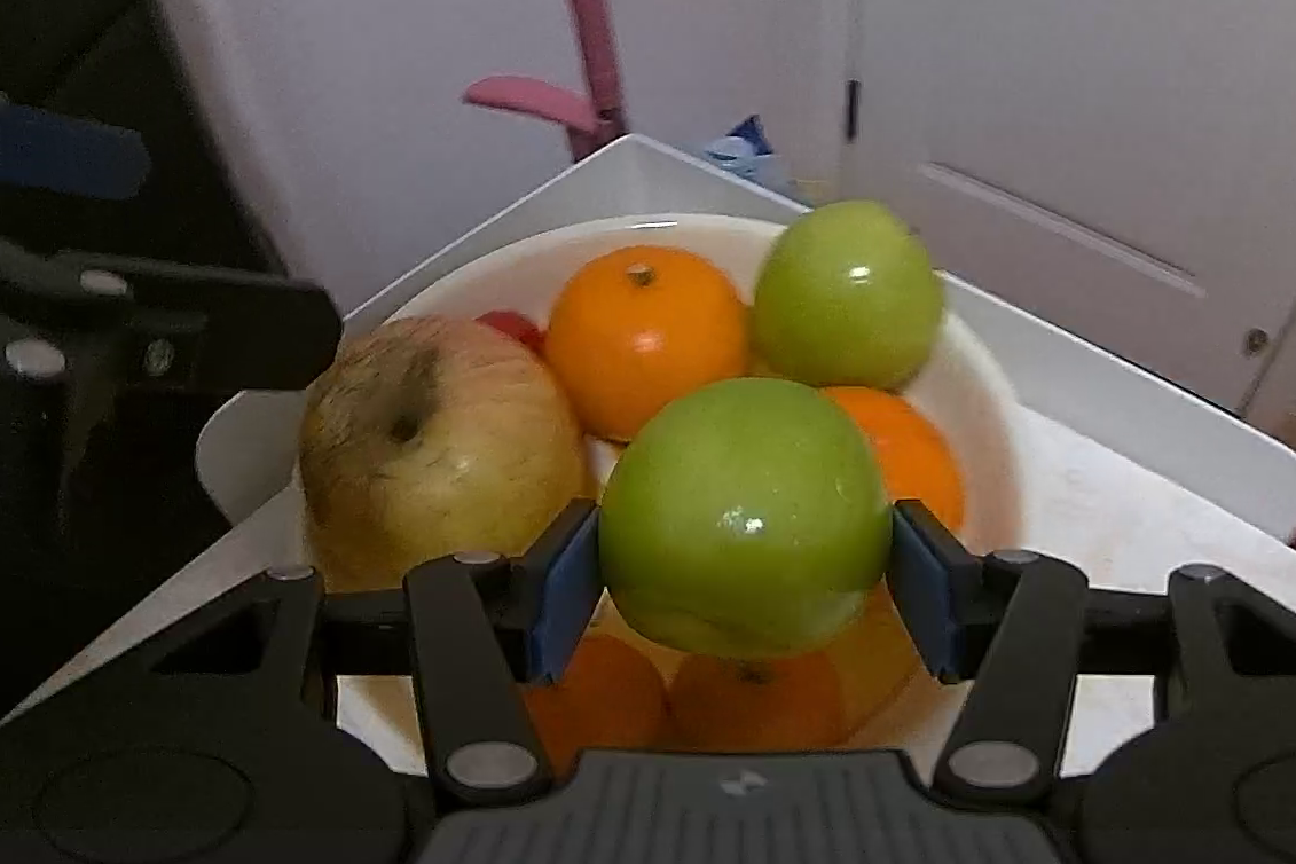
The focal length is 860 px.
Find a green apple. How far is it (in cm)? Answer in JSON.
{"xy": [743, 512], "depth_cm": 11.0}
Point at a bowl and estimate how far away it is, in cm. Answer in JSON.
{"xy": [959, 389], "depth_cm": 23.4}
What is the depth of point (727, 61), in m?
1.11
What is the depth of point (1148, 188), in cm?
105.9
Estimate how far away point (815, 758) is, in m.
0.06
